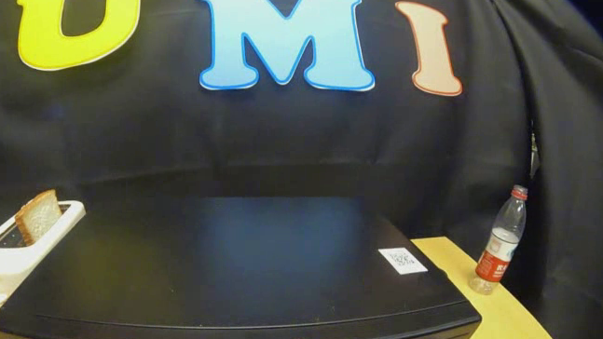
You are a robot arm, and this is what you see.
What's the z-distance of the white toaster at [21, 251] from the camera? It's roughly 8 inches from the lens.
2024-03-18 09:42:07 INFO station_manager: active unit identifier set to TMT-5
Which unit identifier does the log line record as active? The log line records the active unit identifier as TMT-5.
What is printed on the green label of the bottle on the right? The bottle's label is red and white, not green.
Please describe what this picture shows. The picture shows a dark, flat-topped object with a slice of bread in a white object to its left and a plastic bottle to its right, in front of a black cloth backdrop bearing large colourful letters.
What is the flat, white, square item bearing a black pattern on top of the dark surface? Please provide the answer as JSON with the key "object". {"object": "printed square code label"}
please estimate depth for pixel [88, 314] Depth: 5 inches.
